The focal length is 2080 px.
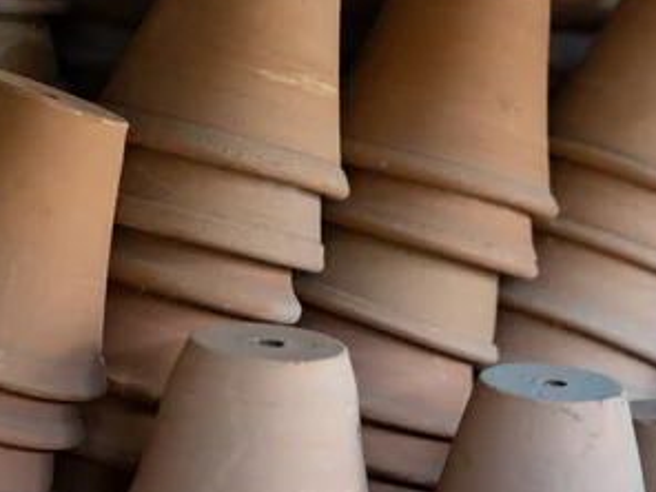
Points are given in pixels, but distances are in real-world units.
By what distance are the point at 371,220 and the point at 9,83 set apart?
0.47 metres

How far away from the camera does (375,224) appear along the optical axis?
2.34 metres

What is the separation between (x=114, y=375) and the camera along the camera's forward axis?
86.8 inches

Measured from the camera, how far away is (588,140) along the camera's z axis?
101 inches

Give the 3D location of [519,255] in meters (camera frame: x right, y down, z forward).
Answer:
(0.22, 0.01, 2.40)

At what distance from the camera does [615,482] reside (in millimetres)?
2023

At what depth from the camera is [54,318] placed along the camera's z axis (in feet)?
6.84

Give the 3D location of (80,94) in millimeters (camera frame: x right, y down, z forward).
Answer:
(-306, -188, 2589)

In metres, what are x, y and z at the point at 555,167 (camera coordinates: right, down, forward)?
(0.28, -0.10, 2.58)

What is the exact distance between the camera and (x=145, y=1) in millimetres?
2568

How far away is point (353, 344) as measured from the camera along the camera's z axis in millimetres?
2332

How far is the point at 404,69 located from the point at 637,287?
1.34 ft

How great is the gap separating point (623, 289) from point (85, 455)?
2.32 feet

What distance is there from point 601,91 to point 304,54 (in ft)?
1.60

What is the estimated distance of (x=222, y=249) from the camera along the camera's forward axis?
2205 mm

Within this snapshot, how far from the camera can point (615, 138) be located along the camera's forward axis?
255cm

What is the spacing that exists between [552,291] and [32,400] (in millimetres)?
706

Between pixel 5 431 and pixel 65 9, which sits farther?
pixel 65 9

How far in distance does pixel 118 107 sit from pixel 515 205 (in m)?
0.47
